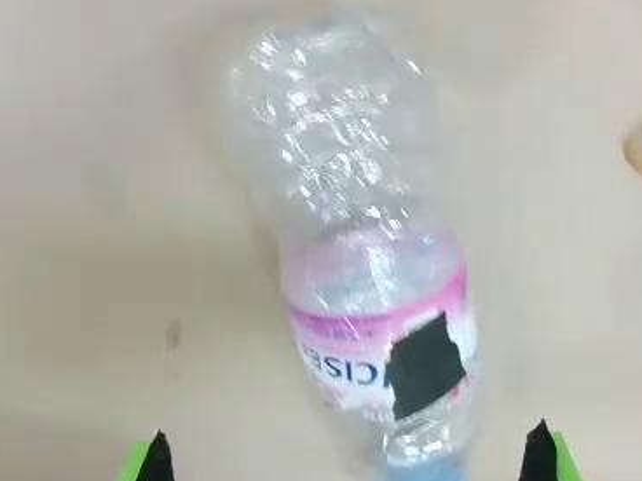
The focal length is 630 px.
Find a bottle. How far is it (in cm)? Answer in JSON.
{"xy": [335, 110], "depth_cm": 14.6}
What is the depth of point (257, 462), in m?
0.230
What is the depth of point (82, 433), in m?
0.210
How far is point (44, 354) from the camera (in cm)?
19.8
